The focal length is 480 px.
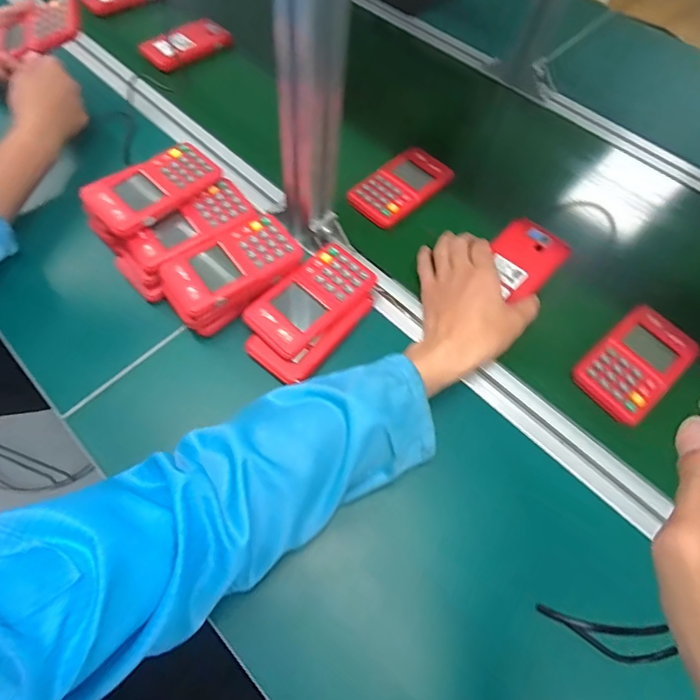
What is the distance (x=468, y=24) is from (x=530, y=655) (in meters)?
0.934

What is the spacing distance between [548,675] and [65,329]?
57.9 centimetres

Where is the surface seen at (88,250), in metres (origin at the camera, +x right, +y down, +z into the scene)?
(-0.307, -0.118, 0.538)

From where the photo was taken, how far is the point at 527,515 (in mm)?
430

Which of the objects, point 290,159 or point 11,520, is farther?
point 290,159

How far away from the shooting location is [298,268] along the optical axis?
481mm

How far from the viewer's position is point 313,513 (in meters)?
0.378

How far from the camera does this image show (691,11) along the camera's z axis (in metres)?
1.271

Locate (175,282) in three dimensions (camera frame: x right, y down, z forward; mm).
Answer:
(-169, -67, 449)

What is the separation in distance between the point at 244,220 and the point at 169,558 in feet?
1.049

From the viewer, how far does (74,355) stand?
576mm

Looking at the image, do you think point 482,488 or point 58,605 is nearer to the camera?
point 58,605

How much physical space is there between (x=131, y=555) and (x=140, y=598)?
0.076 feet

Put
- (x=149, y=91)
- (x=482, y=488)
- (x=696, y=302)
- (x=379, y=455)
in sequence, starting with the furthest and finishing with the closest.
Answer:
(x=696, y=302) > (x=149, y=91) > (x=482, y=488) > (x=379, y=455)

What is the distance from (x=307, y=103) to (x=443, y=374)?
0.843ft

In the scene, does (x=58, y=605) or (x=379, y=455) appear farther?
(x=379, y=455)

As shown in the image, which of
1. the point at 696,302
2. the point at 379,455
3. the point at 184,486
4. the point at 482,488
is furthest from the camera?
the point at 696,302

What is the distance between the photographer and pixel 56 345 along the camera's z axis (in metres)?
0.558

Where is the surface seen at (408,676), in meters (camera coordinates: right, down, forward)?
(0.045, 0.258, 0.415)

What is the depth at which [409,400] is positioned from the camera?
40.1 centimetres

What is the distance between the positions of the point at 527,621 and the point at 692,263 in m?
0.821

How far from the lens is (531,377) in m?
1.185

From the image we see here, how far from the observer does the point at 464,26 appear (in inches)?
32.70
